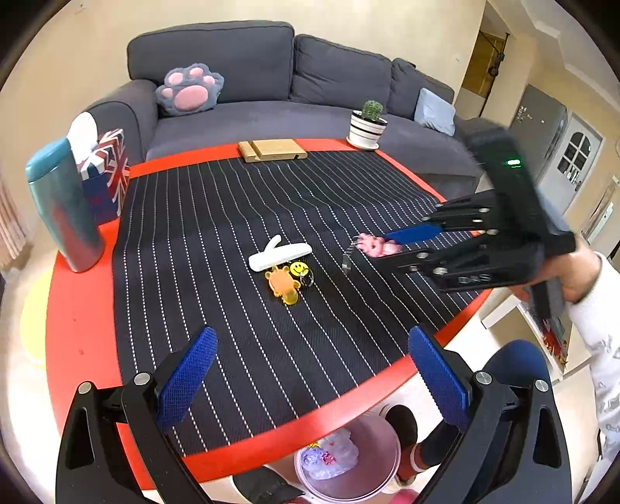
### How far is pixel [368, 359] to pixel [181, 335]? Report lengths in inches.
About 6.9 in, straight-line.

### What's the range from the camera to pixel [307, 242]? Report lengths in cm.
Looks like 29.5 cm.

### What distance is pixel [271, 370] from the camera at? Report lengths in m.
Estimated at 0.187 m.

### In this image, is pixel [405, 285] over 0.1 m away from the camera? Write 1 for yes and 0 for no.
1

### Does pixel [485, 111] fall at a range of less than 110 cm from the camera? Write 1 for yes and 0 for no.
0

